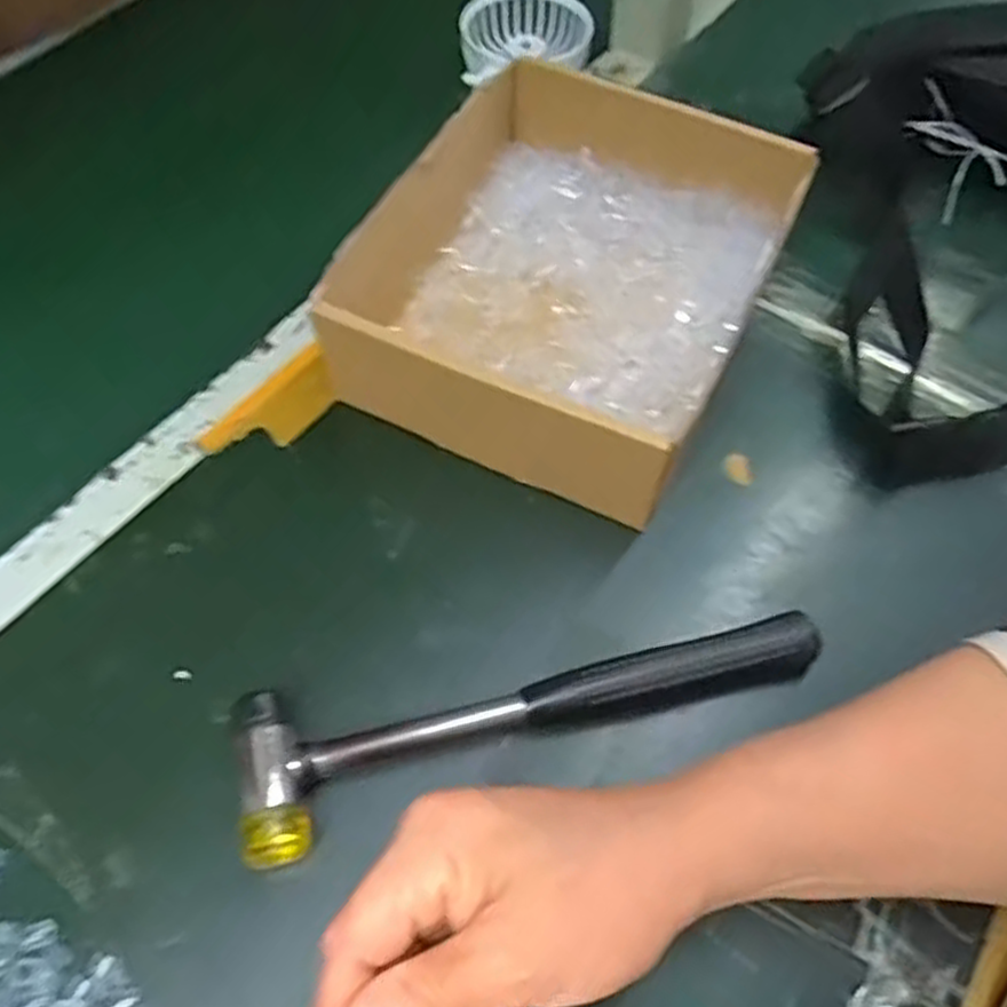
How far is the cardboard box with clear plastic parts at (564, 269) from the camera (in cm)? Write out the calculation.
Edges: (634, 90), (465, 460)
True size: about 20.3 cm
Size in the image = sqrt((634 - 465)^2 + (460 - 90)^2) = 407 px
Focal length: about 850 px
Depth = focal length * true size / size in the image = 850 * 20.3 / 407 = 42.4 cm
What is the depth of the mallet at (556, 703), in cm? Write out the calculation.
Edges: (235, 744), (819, 655)
True size: about 23.5 cm
Size in the image = sqrt((819 - 235)^2 + (744 - 655)^2) = 591 px
Depth = focal length * true size / size in the image = 850 * 23.5 / 591 = 33.8 cm
